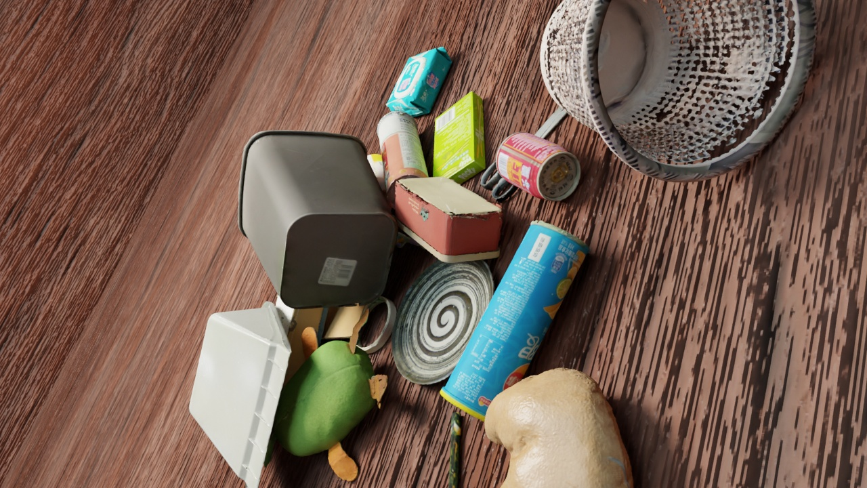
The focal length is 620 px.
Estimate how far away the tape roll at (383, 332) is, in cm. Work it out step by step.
Opposite edges: (384, 296), (369, 354)
Actual size parallel to the image plane ≈ 8.6 cm
Size in the image = √((384 - 369)² + (354 - 296)²) = 60 px
Depth = focal length · actual size / size in the image = 620 · 8.6 / 60 = 88.9 cm
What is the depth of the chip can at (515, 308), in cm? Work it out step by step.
Opposite edges: (565, 231), (467, 413)
Actual size parallel to the image plane ≈ 22.0 cm
Size in the image = √((565 - 467)² + (413 - 231)²) = 207 px
Depth = focal length · actual size / size in the image = 620 · 22.0 / 207 = 65.9 cm
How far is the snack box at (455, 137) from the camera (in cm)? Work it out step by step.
Opposite edges: (463, 96), (463, 182)
Actual size parallel to the image plane ≈ 13.2 cm
Size in the image = 182 - 96 = 86 px
Depth = focal length · actual size / size in the image = 620 · 13.2 / 86 = 95.2 cm
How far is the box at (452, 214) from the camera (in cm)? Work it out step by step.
Opposite edges: (395, 216), (502, 216)
Actual size parallel to the image plane ≈ 14.0 cm
Size in the image = 502 - 395 = 107 px
Depth = focal length · actual size / size in the image = 620 · 14.0 / 107 = 81.1 cm
